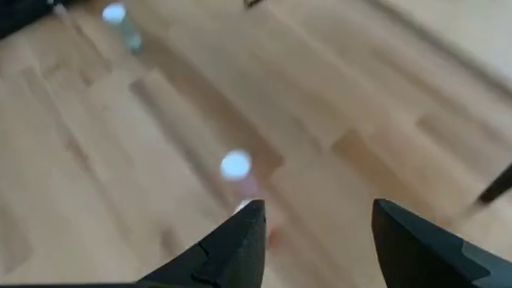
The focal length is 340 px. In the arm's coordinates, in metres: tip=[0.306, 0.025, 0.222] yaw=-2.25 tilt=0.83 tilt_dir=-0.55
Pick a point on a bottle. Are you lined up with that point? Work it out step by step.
Bottle: pixel (115, 17)
Going straight down, the gripper lands at: (337, 285)
Gap right in the image ≈ -0.263 m
Gap up in the image ≈ 0.313 m
Image right, in the arm's axes = (cos(yaw), sin(yaw)) = (cos(-2.25), sin(-2.25)) = (-0.628, -0.778)
Image up, in the arm's axes = (-sin(yaw), cos(yaw)) = (0.778, -0.628)
Move = gap right × image right + gap up × image up = -0.263 × (-0.628, -0.778) + 0.313 × (0.778, -0.628) = (0.409, 0.008) m
New position = tip + move = (0.306, 0.025) + (0.409, 0.008) = (0.715, 0.033) m
Distance to move = √(0.409² + 0.008²) = 0.409 m
Lined up (within 0.02 m)? 0.409 ≥ 0.02, so no
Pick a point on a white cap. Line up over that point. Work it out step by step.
White cap: pixel (236, 164)
Going straight down, the gripper lands at: (337, 285)
Gap right in the image ≈ -0.087 m
Gap up in the image ≈ 0.100 m
Image right, in the arm's axes = (cos(yaw), sin(yaw)) = (cos(-2.25), sin(-2.25)) = (-0.628, -0.778)
Image up, in the arm's axes = (-sin(yaw), cos(yaw)) = (0.778, -0.628)
Move = gap right × image right + gap up × image up = -0.087 × (-0.628, -0.778) + 0.100 × (0.778, -0.628) = (0.132, 0.005) m
New position = tip + move = (0.306, 0.025) + (0.132, 0.005) = (0.438, 0.030) m
Distance to move = √(0.132² + 0.005²) = 0.132 m
Lined up to begin with (within 0.02 m)? 0.132 ≥ 0.02, so no
